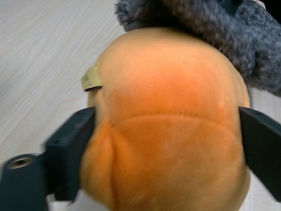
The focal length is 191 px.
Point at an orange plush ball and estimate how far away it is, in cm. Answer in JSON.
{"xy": [170, 127], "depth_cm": 7.2}
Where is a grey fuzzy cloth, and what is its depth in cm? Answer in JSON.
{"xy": [244, 48], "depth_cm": 11.8}
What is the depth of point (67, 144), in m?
0.063
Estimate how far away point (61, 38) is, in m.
0.319
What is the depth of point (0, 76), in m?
0.264
